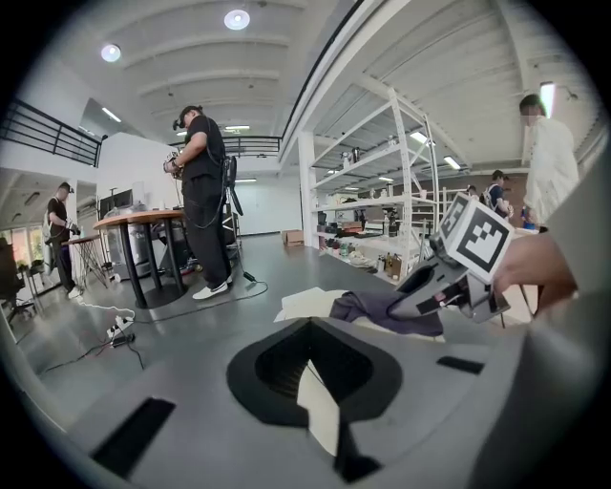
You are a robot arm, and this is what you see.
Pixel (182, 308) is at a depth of 86.6 cm.
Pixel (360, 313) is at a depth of 20.0 cm.
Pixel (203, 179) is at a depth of 88.6 cm.
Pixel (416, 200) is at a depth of 101.2 cm.
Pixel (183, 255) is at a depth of 158.9 cm.
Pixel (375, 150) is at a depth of 183.4 cm.
